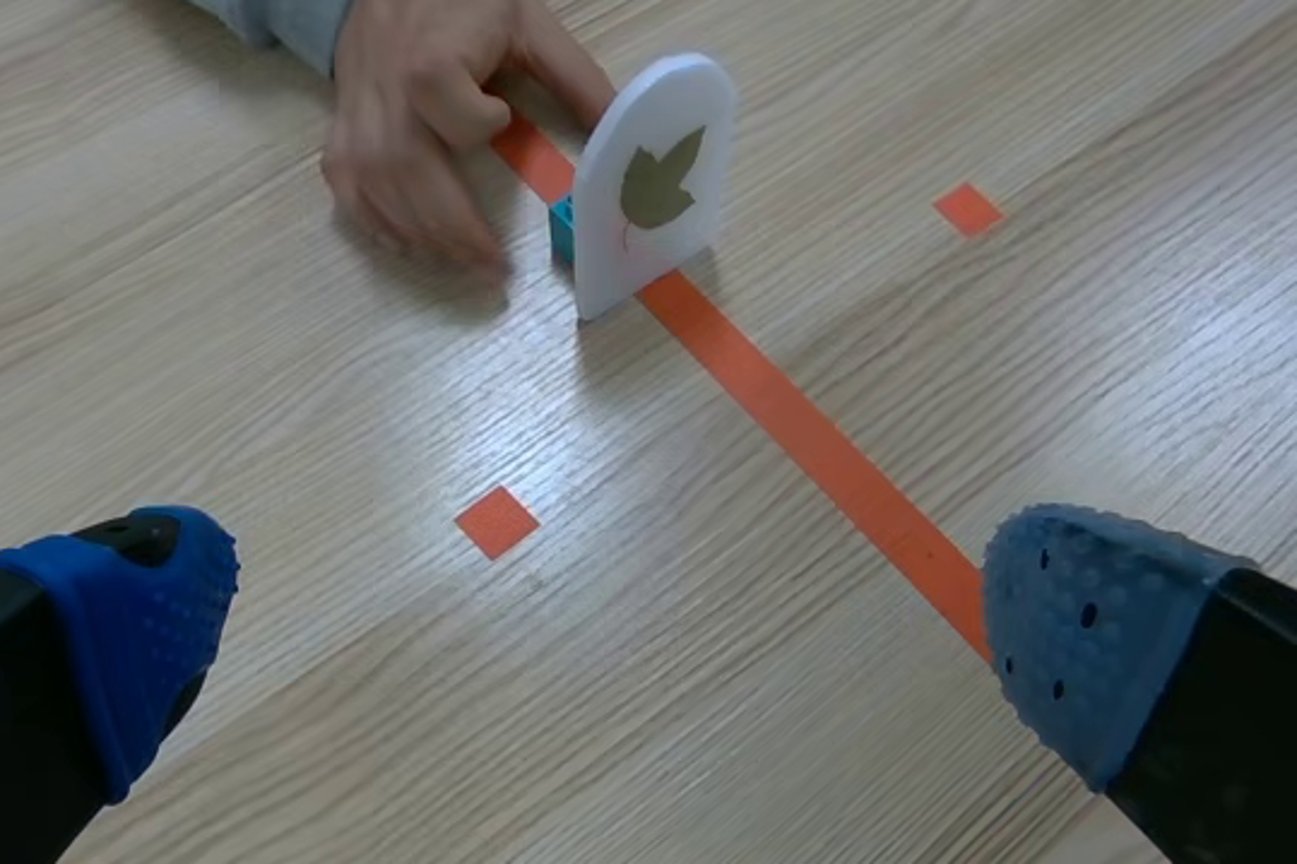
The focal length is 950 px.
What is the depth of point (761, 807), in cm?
27.0
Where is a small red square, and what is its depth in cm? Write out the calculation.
Position in the image: (496, 521)
Edge pixels: (475, 545), (519, 500)
Apparent span = √((519 - 475)² + (545 - 500)²) = 63 px
Physical span ≈ 2.1 cm
Distance from the camera = focal length × physical span / apparent span = 950 × 2.1 / 63 = 31.7 cm
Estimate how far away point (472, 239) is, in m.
0.340
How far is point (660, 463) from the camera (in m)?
0.315
